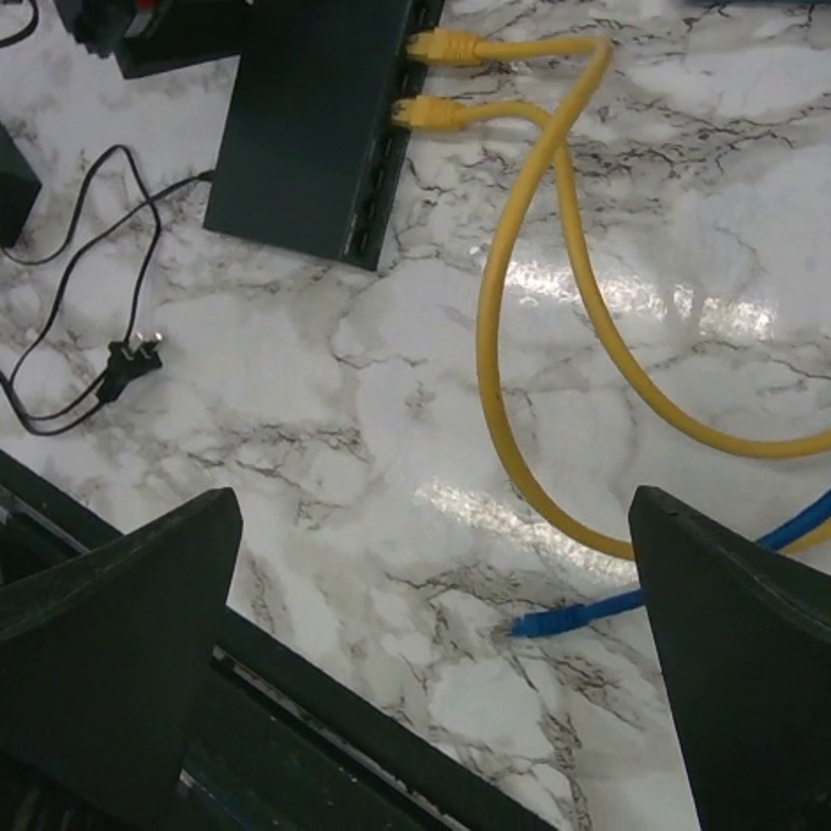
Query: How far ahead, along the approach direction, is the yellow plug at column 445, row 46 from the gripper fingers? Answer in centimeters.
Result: It's 22.4 centimeters.
